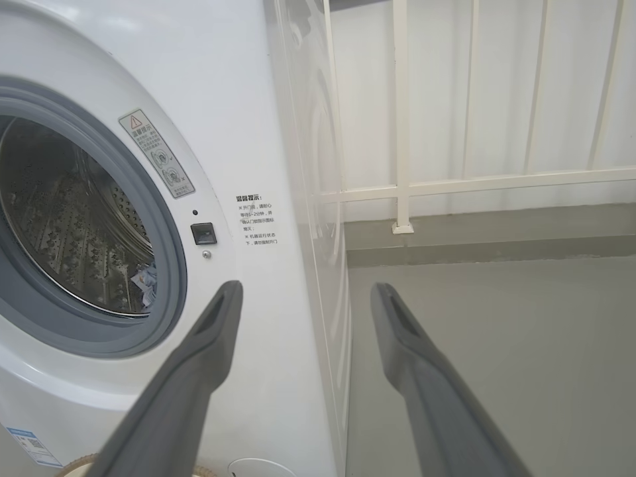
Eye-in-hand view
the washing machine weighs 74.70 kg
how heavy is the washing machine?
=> 74.70 kg
Out of the spot at pixel (415,116) and the spot at pixel (87,46), which one is the farther away?
=> the spot at pixel (415,116)
What's the z-distance of the white railing @ (404,132) from the camera?
=> about 115 cm
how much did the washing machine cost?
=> can't tell from the photo
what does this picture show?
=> a gripper in front of an open white front-loading washing machine, next to a white railing and a grey floor.
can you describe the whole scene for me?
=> a white front-loading washing machine stands on the left with its round opening uncovered, showing the metal drum and a bit of pale fabric inside. to the right there's a plain grey floor with a raised ledge and a white railing in front of a pale wall. two dark gripper fingers reach in from the bottom.
the depth at the spot at pixel (342,441)?
=> about 48 cm
Distance of the spot at pixel (276,364) from the lens?
=> about 35 cm
